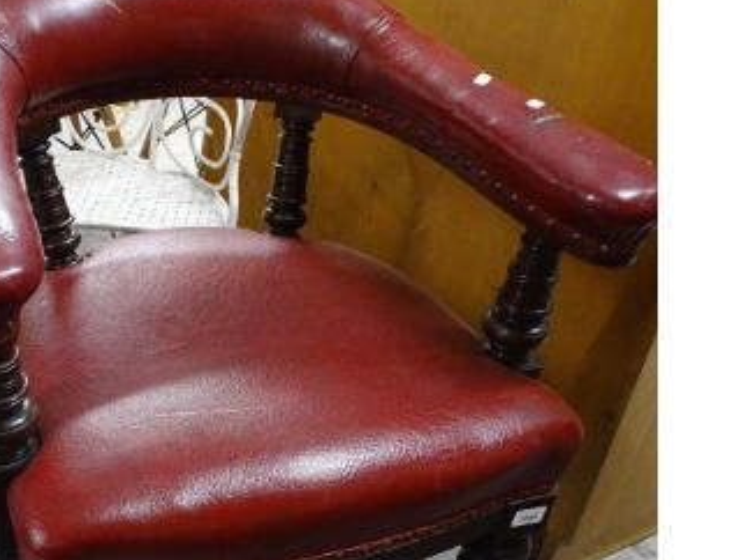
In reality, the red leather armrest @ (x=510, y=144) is ten centimetres wide.
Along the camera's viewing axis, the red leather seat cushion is one hundred one centimetres out.
